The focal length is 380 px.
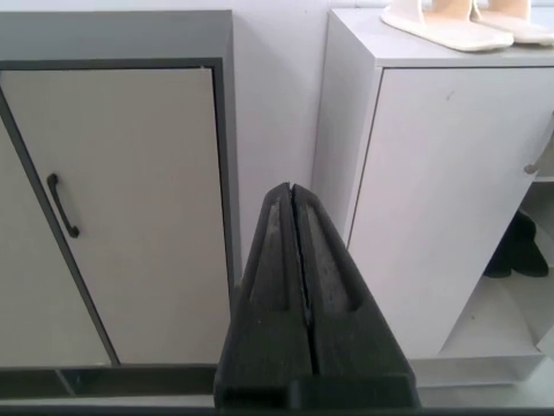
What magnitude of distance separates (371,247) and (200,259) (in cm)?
24.0

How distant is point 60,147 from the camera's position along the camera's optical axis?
15.83 inches

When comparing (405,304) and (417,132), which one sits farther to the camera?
(405,304)

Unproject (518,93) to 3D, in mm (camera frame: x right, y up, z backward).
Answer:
(257, 122, -413)

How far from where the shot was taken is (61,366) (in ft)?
2.172

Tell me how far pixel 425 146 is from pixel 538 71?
0.425 ft

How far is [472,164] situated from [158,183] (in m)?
0.371

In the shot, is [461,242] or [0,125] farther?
[461,242]

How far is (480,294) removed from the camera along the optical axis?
83.3 cm

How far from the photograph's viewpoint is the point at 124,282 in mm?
544

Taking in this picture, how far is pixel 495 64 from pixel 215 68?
11.42 inches

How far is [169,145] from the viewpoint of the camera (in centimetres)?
40.9

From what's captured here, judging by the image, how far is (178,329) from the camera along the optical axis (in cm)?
62.4

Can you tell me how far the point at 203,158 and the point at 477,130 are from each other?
30.8cm

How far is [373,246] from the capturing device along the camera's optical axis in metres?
0.536

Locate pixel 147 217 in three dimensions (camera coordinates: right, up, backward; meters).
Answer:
(-0.163, -0.012, -0.466)

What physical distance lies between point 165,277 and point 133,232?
0.098m

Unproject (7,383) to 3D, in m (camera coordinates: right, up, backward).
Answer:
(-0.554, -0.360, -0.744)

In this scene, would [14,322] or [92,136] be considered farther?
[14,322]

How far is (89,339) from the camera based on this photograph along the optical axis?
2.040ft

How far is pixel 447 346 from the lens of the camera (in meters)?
0.736
